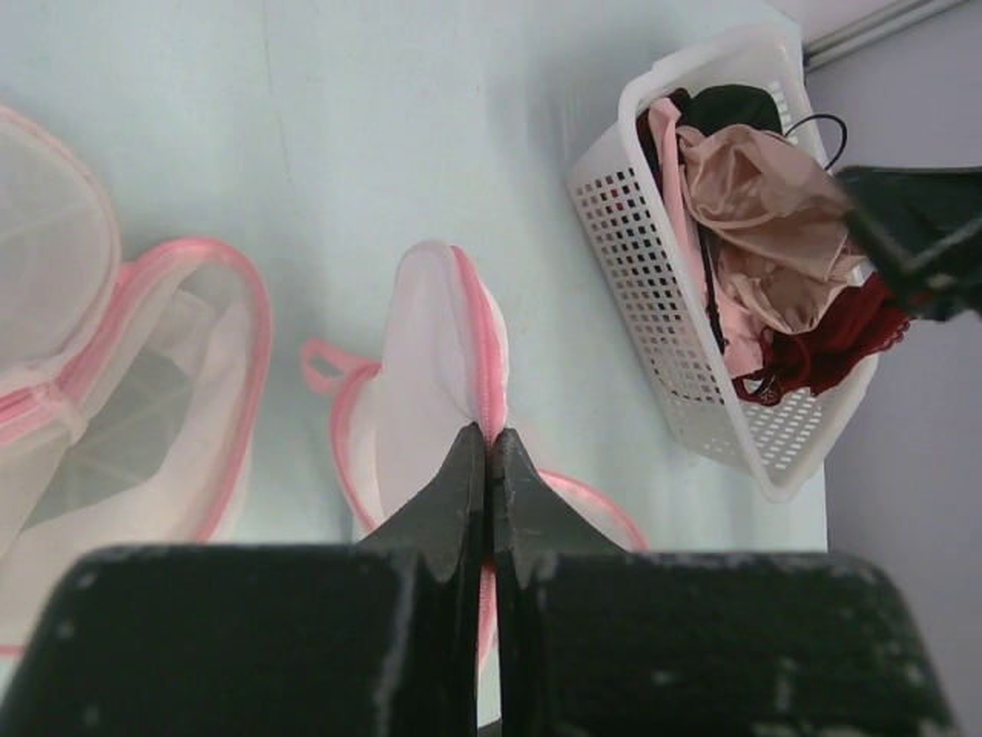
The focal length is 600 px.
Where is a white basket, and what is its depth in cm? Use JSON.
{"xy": [775, 444], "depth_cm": 53.9}
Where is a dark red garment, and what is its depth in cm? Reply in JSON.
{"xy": [864, 323], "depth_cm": 48.0}
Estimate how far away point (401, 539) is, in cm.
8.1
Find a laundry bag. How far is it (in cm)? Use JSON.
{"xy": [134, 361], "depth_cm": 28.2}
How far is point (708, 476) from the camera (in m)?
0.59
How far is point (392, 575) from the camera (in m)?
0.04
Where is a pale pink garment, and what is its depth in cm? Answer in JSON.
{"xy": [755, 188], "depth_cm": 43.8}
